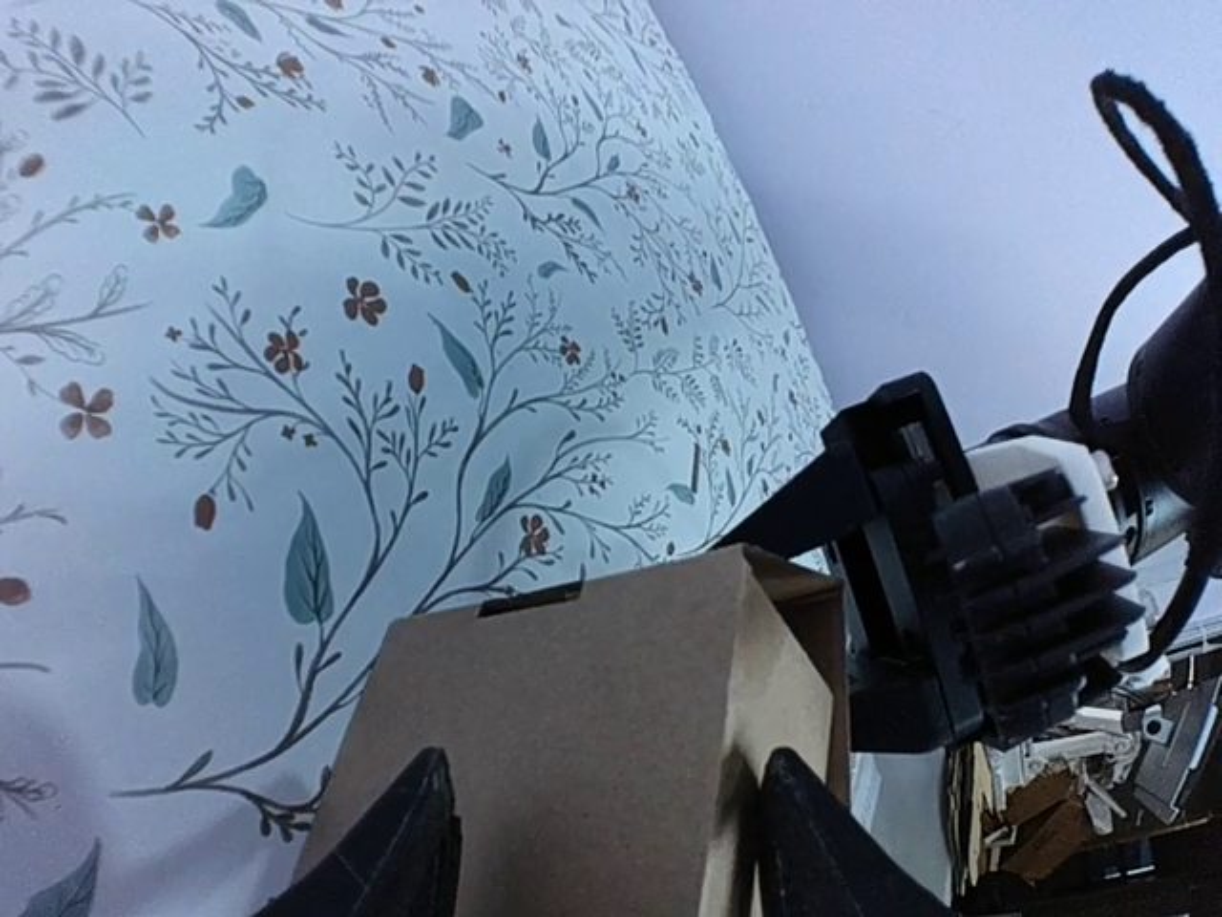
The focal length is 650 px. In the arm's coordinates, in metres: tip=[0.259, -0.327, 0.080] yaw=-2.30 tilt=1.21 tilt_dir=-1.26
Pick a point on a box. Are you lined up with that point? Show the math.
Box: pixel (608, 715)
Spot straight below the gripper: (608, 785)
Gap right in the image ≈ 0.004 m
Gap up in the image ≈ 0.012 m
Image right, in the arm's axes = (cos(yaw), sin(yaw)) = (cos(-2.30), sin(-2.30)) = (-0.666, -0.746)
Image up, in the arm's axes = (-sin(yaw), cos(yaw)) = (0.746, -0.666)
Move = gap right * image right + gap up * image up = 0.004 * (-0.666, -0.746) + 0.012 * (0.746, -0.666) = (0.006, -0.011) m
New position = tip + move = (0.259, -0.327) + (0.006, -0.011) = (0.265, -0.338) m
Length of the move = sqrt(0.006^2 + (-0.011)^2) = 0.013 m
Lined up (within 0.02 m)? 0.013 < 0.02, so yes
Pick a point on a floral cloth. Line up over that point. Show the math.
Floral cloth: pixel (396, 310)
Spot straight below the gripper: (608, 785)
Gap right in the image ≈ -0.004 m
Gap up in the image ≈ 0.135 m
Image right, in the arm's axes = (cos(yaw), sin(yaw)) = (cos(-2.30), sin(-2.30)) = (-0.666, -0.746)
Image up, in the arm's axes = (-sin(yaw), cos(yaw)) = (0.746, -0.666)
Move = gap right * image right + gap up * image up = -0.004 * (-0.666, -0.746) + 0.135 * (0.746, -0.666) = (0.103, -0.087) m
New position = tip + move = (0.259, -0.327) + (0.103, -0.087) = (0.362, -0.414) m
Length of the move = sqrt(0.103^2 + (-0.087)^2) = 0.135 m
Lined up before moving (within 0.02 m)? 0.135 >= 0.02, so no
